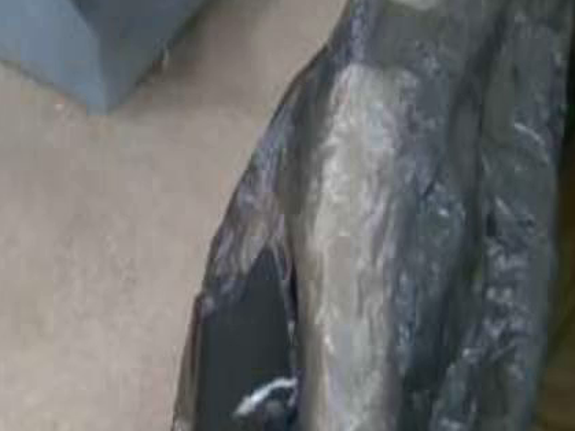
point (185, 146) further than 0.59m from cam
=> yes
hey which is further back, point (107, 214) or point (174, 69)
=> point (174, 69)
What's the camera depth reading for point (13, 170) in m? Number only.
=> 0.715
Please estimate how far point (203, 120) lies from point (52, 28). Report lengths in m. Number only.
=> 0.179
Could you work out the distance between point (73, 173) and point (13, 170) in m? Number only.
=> 0.067
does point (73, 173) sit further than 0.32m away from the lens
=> yes
